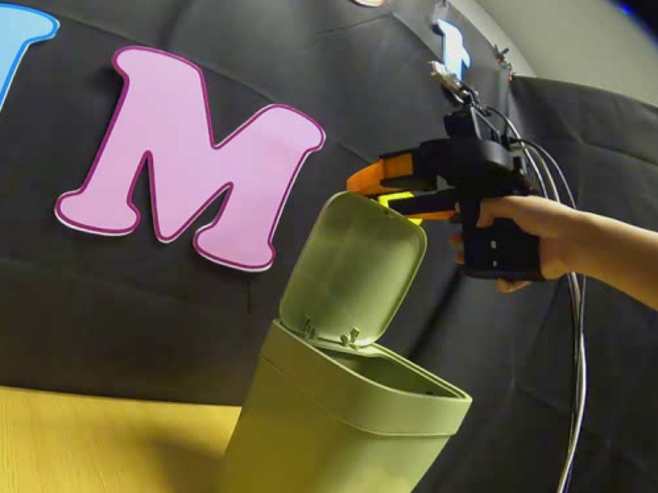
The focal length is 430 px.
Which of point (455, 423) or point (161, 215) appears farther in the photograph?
point (161, 215)

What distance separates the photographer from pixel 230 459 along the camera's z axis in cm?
43.5

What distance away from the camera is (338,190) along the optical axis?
2.433 feet

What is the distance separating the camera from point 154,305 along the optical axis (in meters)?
0.571

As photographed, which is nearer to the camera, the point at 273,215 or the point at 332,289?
the point at 332,289

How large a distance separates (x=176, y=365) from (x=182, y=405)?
129 mm

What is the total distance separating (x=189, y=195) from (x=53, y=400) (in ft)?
1.399

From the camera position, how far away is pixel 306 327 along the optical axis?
50.7cm

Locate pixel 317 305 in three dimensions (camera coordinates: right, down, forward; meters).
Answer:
(-0.014, 0.079, 0.509)

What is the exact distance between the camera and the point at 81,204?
455mm

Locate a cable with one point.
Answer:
(578, 422)

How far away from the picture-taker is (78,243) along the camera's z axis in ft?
1.538

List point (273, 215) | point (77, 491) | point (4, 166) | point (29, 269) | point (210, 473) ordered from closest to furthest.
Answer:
point (77, 491) < point (4, 166) < point (29, 269) < point (210, 473) < point (273, 215)

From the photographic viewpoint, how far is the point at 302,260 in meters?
0.487

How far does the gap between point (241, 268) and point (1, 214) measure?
1.184 ft

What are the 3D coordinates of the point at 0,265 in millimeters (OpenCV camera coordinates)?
(-395, 8, 407)

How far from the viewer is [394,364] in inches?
21.63

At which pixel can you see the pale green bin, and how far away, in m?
(334, 460), 0.341 m

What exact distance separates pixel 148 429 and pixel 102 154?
0.476m
